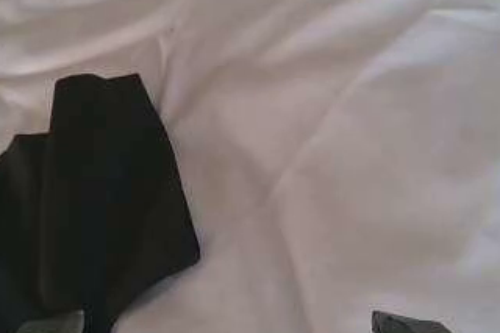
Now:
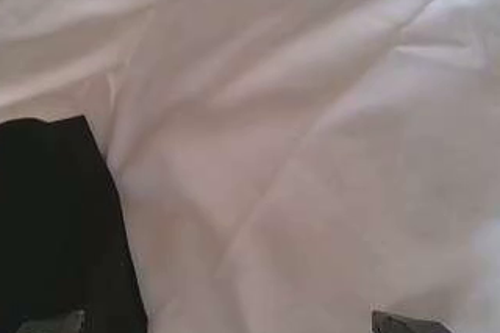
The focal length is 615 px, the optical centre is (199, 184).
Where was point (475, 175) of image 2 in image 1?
[498, 121]
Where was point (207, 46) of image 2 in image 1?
[254, 11]
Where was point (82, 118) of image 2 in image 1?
[136, 75]
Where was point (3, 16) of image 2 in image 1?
out of view
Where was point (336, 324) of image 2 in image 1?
[370, 247]
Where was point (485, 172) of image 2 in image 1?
out of view
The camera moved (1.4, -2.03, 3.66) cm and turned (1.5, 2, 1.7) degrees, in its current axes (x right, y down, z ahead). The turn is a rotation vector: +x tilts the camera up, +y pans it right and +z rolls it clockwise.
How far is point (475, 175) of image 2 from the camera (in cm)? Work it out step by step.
Match in image 1: (498, 121)
Lens distortion: small
Corrected for the turn = (498, 121) rotated by (-1.5, -2, -1.7) degrees = (469, 130)
Disparity in y = 130 - 175 = -45 px
Pixels from centre = 130 - 184 = -54 px
Depth = (focal length * move down - pixels from centre * move ahead) / disparity = (615 * (-2.03) - (-54) * 3.66) / (-45) = (-1248.45 - (-197.64)) / (-45) = -1050.81 / (-45) = 23.4 cm
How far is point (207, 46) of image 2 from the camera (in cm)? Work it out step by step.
Match in image 1: (254, 11)
Lens distortion: small
Corrected for the turn = (254, 11) rotated by (-1.5, -2, -1.7) degrees = (227, 27)
Disparity in x = 227 - 207 = 20 px
Pixels from centre = 227 - 199 = 28 px
Depth = (focal length * move right - pixels from centre * move ahead) / disparity = (615 * 1.4 - 28 * 3.66) / 20 = (861 - 102.48) / 20 = 758.52 / 20 = 37.9 cm
